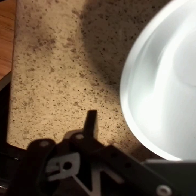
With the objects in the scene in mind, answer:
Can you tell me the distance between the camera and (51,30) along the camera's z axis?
0.232 meters

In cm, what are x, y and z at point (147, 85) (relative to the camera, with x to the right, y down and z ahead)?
(5.4, -1.3, 21.4)

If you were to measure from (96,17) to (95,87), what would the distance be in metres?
0.088

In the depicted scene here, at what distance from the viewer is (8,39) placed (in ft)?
4.026

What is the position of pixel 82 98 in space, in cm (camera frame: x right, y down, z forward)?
(-2.1, 0.1, 28.1)

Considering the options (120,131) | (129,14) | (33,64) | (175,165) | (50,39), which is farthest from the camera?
(120,131)

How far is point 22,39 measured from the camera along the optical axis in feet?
0.804

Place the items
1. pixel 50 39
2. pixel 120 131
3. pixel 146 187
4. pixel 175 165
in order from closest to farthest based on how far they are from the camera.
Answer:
pixel 146 187, pixel 175 165, pixel 50 39, pixel 120 131

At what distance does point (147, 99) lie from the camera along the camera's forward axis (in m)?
0.219

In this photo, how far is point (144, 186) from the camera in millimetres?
69

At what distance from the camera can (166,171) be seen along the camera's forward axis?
0.285 feet

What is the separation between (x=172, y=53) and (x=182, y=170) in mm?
159

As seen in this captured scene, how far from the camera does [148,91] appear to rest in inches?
8.65

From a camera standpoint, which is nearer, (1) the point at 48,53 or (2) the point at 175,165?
(2) the point at 175,165

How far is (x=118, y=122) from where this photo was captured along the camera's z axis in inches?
11.64

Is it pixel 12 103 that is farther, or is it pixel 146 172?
pixel 12 103

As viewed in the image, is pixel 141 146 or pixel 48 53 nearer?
pixel 48 53

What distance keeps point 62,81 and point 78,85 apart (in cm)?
2.2

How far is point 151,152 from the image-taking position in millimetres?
324

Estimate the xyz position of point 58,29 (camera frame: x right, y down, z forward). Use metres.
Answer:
(-0.044, -0.077, 0.230)

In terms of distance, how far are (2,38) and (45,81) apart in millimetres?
1119

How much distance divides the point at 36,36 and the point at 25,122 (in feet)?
0.484

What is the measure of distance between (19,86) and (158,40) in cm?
19.8
